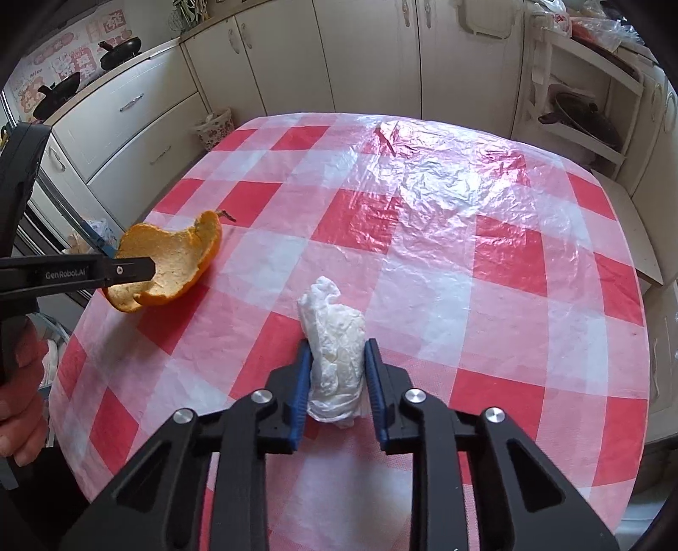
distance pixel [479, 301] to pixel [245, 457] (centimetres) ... 13.6
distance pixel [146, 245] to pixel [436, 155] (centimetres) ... 26.5
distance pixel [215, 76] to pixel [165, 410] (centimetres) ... 143.9
